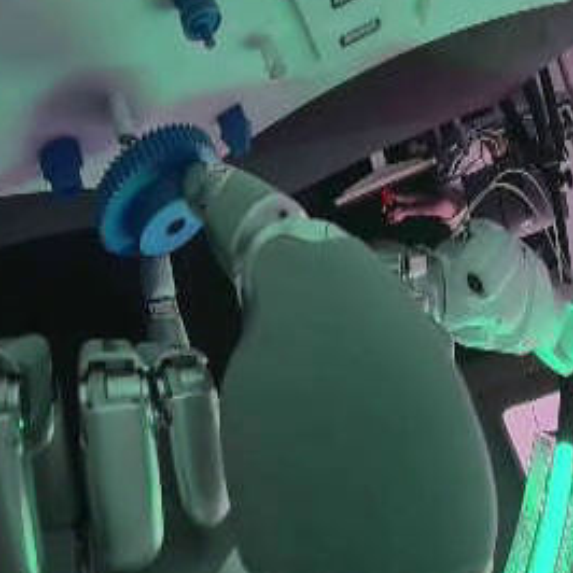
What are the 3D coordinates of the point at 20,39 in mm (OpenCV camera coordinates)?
(-77, -65, 53)

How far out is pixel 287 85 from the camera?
0.185 metres

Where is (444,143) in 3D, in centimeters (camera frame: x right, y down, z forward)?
(74.7, -53.1, 121.9)

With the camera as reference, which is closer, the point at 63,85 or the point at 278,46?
the point at 63,85

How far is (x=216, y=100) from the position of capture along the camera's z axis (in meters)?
0.162

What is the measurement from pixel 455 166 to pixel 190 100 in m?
1.401

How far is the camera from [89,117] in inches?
4.29

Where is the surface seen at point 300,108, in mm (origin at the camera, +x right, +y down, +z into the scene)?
(15, -122, 237)

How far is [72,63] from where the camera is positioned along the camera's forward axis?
0.077m

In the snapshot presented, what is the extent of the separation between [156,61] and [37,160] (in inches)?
2.93

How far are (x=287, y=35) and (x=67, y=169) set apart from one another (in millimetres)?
123

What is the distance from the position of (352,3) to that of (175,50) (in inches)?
3.21

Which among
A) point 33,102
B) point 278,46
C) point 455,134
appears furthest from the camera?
point 455,134

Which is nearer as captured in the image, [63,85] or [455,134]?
[63,85]

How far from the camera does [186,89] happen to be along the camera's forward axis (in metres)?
0.136

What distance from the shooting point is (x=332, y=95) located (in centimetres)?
23.6

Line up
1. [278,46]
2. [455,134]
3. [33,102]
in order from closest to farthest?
[33,102] < [278,46] < [455,134]

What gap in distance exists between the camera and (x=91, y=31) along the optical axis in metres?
0.071

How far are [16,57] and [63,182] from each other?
0.207ft

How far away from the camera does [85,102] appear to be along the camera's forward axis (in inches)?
3.89

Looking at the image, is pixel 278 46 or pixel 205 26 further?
pixel 278 46

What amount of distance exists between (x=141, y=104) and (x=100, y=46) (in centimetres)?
4.8

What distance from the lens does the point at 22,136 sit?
0.087m
